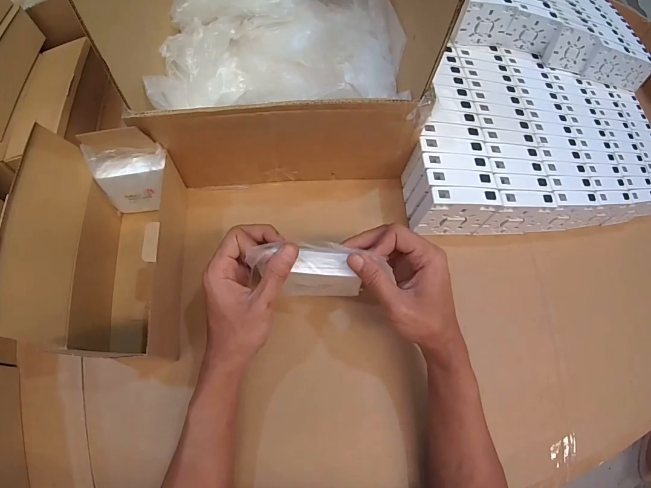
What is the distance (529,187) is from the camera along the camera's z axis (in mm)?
391

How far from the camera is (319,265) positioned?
328 millimetres

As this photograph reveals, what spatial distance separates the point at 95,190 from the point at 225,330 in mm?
210

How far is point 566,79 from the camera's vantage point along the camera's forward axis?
0.485 metres

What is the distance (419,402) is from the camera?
1.231 feet

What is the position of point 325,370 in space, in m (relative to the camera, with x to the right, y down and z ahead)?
(0.001, 0.135, 0.382)

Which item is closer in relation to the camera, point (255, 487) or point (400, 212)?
point (255, 487)

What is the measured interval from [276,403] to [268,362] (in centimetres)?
4.6

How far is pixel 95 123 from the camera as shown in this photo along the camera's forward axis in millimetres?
450

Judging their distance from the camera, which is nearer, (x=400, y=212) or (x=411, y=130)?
(x=411, y=130)

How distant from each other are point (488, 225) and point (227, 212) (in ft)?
1.042

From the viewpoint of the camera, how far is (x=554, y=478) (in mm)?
350

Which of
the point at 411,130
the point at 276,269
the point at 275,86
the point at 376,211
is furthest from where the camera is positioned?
the point at 376,211

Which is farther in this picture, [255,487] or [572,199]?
[572,199]

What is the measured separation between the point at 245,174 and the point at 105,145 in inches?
6.60

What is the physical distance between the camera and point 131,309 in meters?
0.385

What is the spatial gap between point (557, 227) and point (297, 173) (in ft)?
1.231

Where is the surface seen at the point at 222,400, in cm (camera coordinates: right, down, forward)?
(-9.0, 14.0, 30.2)

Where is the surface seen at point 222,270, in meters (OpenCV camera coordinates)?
(-0.088, 0.023, 0.311)

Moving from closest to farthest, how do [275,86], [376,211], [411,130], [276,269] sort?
[276,269]
[411,130]
[275,86]
[376,211]

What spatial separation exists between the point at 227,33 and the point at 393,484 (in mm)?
536

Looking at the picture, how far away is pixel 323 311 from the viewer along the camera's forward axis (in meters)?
0.403

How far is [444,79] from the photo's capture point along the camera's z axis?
437 mm
